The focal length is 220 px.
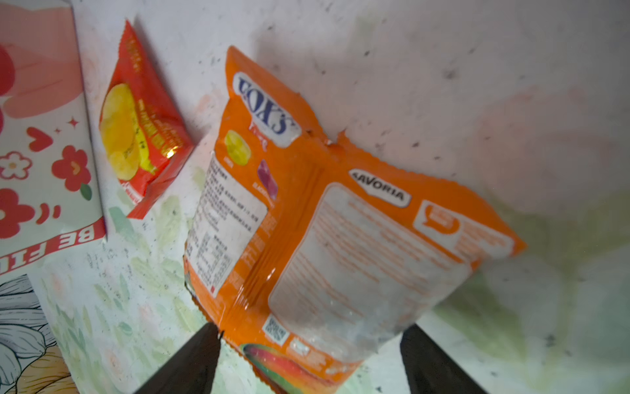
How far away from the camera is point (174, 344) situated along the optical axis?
23.2 cm

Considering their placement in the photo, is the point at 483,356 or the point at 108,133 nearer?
the point at 483,356

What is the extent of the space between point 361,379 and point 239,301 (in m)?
0.094

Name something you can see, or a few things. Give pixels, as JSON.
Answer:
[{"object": "orange packet", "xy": [324, 221]}]

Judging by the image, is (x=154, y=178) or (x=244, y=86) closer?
(x=244, y=86)

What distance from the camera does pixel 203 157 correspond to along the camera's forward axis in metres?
0.152

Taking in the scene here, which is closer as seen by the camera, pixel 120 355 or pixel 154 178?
pixel 154 178

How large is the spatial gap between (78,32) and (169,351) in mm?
292

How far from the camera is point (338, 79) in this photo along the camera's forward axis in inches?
3.97

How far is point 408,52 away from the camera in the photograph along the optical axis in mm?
87

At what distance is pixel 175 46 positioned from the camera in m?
0.141

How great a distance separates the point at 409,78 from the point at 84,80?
0.271 m

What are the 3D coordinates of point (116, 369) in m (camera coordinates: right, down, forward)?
(-0.295, 0.230, 0.338)

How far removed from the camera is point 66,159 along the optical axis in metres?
0.190

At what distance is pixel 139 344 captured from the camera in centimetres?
27.4

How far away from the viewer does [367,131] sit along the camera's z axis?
0.329ft

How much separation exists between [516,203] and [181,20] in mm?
194

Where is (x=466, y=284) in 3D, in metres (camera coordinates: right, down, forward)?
(0.069, 0.031, 0.096)
